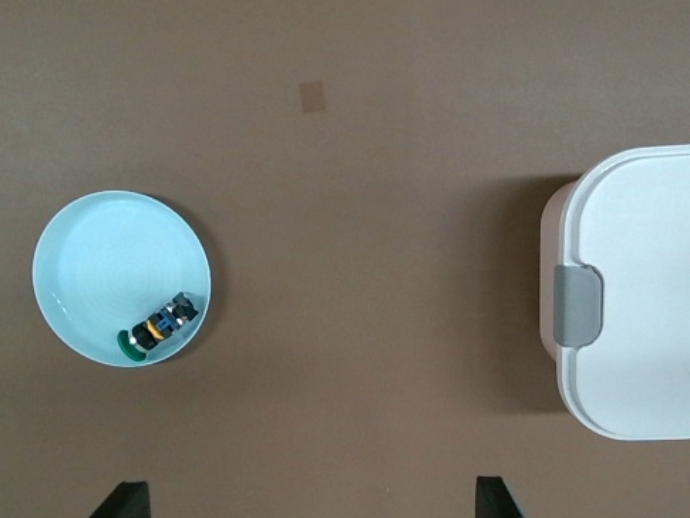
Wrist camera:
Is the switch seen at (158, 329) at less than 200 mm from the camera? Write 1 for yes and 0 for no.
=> 0
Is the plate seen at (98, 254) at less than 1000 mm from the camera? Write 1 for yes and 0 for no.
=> 1
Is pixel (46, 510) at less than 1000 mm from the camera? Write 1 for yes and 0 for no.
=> 1
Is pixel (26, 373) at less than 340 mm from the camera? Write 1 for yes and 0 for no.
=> 0
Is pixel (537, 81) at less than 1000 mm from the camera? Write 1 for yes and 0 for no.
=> 1
